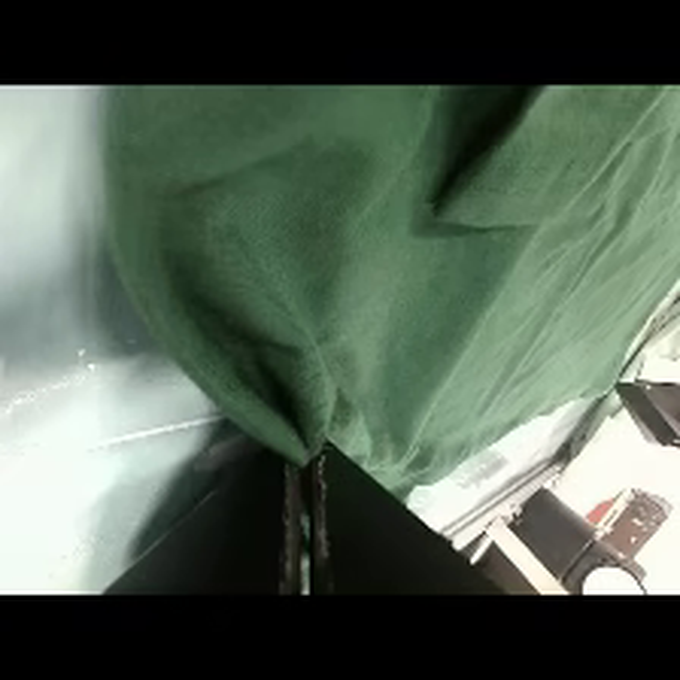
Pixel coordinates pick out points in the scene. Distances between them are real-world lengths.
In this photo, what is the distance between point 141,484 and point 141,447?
0.015m

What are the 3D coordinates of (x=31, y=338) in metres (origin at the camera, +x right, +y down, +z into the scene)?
(-0.052, -0.002, 0.133)

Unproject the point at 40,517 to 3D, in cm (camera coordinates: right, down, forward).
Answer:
(-6.4, 3.8, 16.8)

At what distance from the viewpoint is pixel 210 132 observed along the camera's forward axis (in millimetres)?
127

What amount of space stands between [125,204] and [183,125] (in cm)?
1.7

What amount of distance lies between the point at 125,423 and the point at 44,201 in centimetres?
6.6

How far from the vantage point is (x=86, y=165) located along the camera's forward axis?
119mm

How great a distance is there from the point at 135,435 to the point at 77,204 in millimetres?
69

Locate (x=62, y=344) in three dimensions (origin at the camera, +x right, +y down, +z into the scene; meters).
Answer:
(-0.049, -0.001, 0.139)

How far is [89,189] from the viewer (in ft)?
0.401

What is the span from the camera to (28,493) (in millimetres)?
159

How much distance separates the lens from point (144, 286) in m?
0.141

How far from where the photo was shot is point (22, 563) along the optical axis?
0.570ft

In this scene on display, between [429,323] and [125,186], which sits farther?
[429,323]

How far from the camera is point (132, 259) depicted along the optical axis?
0.446 feet

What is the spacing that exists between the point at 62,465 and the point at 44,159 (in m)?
0.075

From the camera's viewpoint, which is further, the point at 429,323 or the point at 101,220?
the point at 429,323

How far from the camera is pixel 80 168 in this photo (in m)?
0.118

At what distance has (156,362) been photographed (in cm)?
16.3
